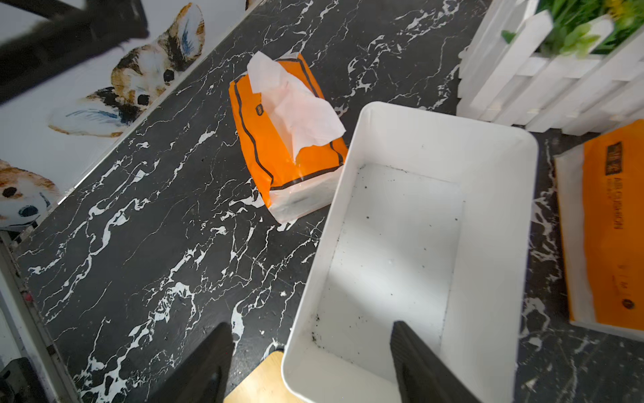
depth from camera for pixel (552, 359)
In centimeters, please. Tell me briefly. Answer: Looking through the camera, pixel (552, 359) is about 20.1 centimeters away.
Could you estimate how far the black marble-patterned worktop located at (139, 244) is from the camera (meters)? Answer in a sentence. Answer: Relative to the camera, the black marble-patterned worktop located at (139, 244) sits at a depth of 0.289 meters.
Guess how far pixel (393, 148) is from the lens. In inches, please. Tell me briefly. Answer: From the lens, pixel (393, 148) is about 9.8 inches away.
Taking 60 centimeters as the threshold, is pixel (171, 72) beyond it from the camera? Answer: No
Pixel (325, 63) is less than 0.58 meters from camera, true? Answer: Yes
